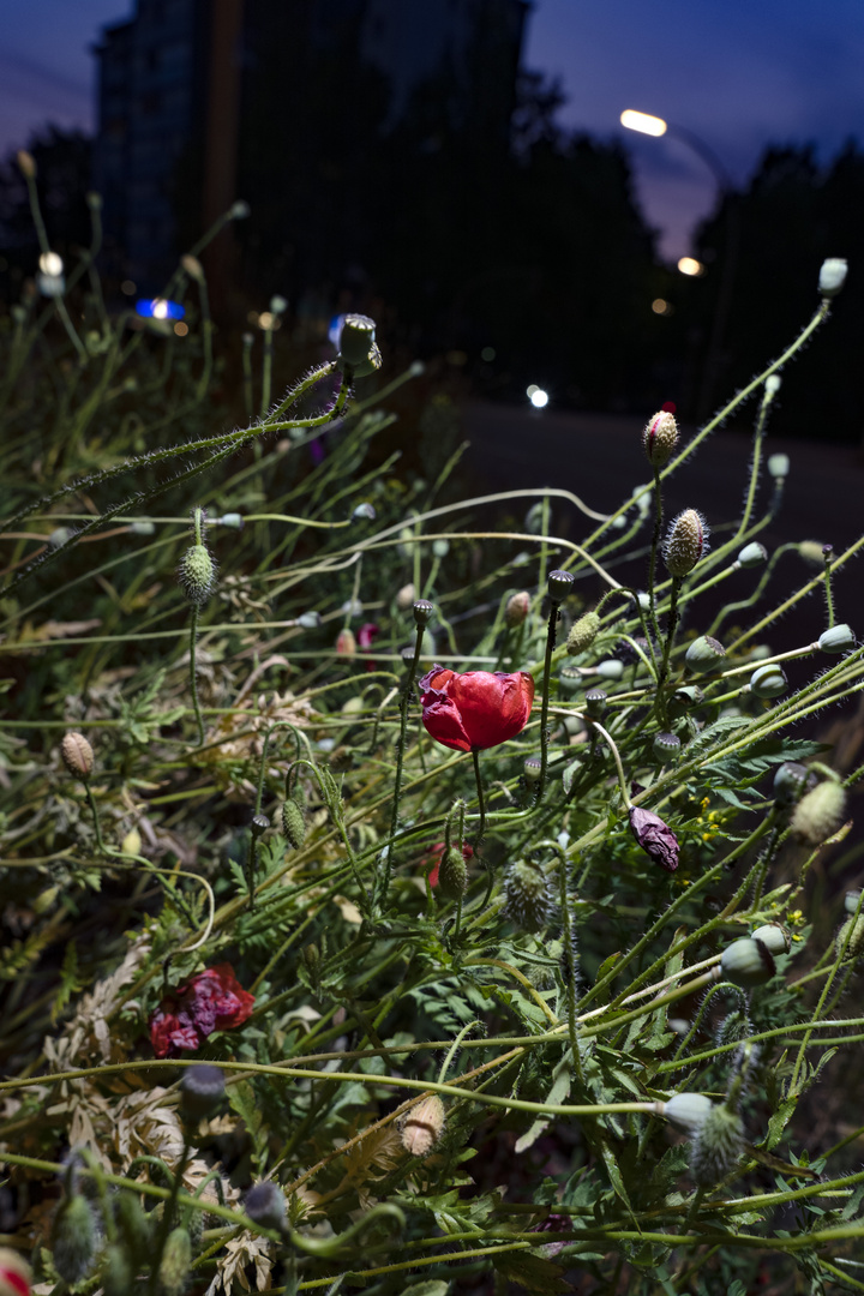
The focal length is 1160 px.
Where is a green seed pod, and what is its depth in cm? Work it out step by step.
Position in the image: (72, 1240)
Edge pixels: (70, 1285), (76, 1193)
Apparent span = sqrt((76 - 70)**2 + (1285 - 1193)**2) = 92 px
True span ~ 2.2 cm
Distance = focal length * true span / apparent span = 1160 * 2.2 / 92 = 27.7 cm
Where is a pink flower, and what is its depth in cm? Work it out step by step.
Position in the image: (199, 1011)
Edge pixels: (153, 1042), (239, 984)
Apparent span = sqrt((239 - 153)**2 + (1042 - 984)**2) = 104 px
True span ~ 4.2 cm
Distance = focal length * true span / apparent span = 1160 * 4.2 / 104 = 46.8 cm
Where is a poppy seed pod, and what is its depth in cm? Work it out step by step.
Position in the image: (717, 1146)
Edge pixels: (703, 1186), (727, 1107)
Apparent span = sqrt((727 - 703)**2 + (1186 - 1107)**2) = 83 px
True span ~ 2.1 cm
Distance = focal length * true span / apparent span = 1160 * 2.1 / 83 = 29.3 cm
